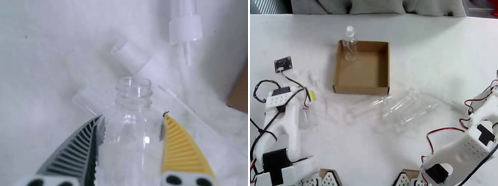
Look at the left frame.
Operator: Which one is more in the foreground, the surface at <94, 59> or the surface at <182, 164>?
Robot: surface at <182, 164>
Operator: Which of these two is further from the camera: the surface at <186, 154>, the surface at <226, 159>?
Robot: surface at <226, 159>
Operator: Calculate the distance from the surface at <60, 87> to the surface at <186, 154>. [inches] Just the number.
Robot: 4.1
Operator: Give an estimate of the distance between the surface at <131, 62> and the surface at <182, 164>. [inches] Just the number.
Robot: 3.2
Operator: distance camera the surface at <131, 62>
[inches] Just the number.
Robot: 5.4
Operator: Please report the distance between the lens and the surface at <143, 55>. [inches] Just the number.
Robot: 5.4
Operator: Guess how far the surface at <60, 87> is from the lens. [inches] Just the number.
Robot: 5.6
